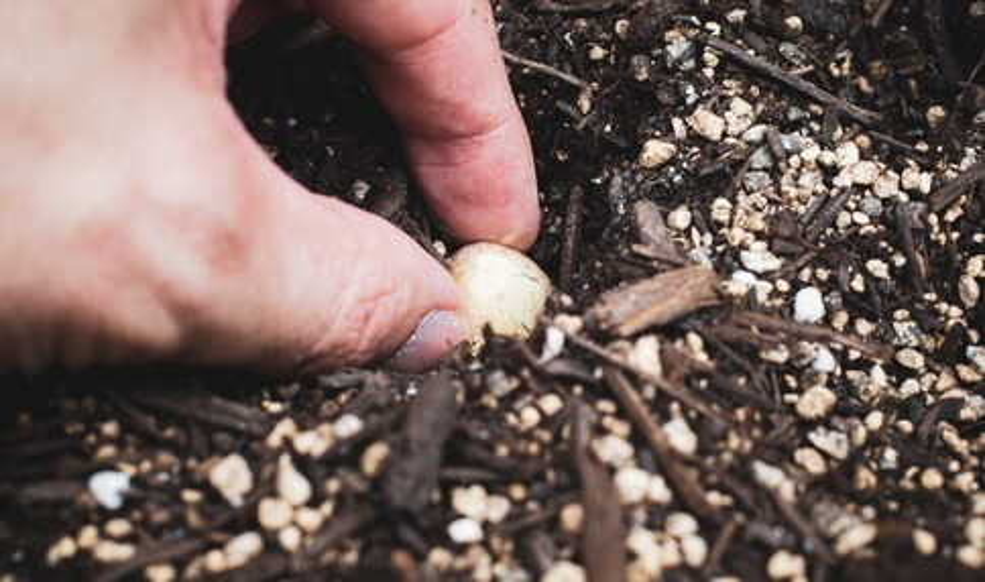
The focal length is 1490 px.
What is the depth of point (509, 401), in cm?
21.9
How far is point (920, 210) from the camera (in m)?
0.26
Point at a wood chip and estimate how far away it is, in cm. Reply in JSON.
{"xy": [422, 446], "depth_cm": 20.7}
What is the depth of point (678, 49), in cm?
27.0
